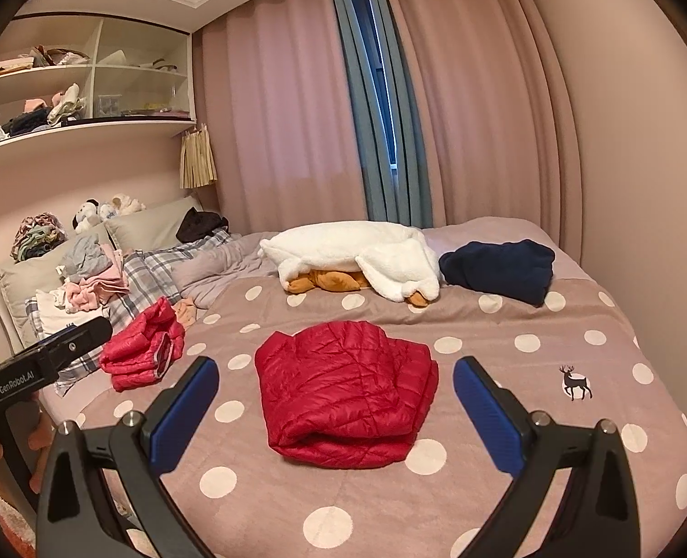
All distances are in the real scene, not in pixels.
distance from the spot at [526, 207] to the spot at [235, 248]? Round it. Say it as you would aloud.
One hundred fifty-three centimetres.
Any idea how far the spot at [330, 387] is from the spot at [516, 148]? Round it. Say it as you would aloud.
One hundred forty-two centimetres.
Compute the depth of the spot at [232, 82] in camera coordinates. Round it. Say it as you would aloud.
One hundred thirty-nine centimetres.
